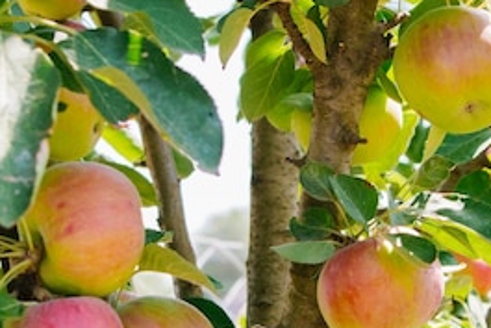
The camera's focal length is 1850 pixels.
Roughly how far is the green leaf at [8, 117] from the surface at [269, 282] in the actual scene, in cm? Somewhere around 51.0 cm.
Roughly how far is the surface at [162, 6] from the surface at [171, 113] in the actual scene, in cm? Somewhere around 6.5 cm.
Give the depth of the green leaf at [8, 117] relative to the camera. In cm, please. The camera is 80.0 cm from the green leaf at [8, 117].
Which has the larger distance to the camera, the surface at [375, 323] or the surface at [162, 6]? The surface at [375, 323] is the farther one.
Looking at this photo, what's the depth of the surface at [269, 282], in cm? Roughly 129.3 cm from the viewpoint.
